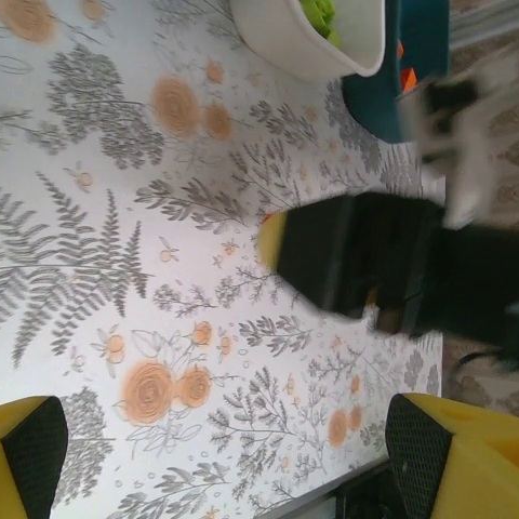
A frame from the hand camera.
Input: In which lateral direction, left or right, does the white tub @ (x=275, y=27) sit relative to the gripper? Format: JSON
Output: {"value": "right"}
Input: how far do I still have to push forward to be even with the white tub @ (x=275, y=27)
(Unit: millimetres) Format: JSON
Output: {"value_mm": 288}
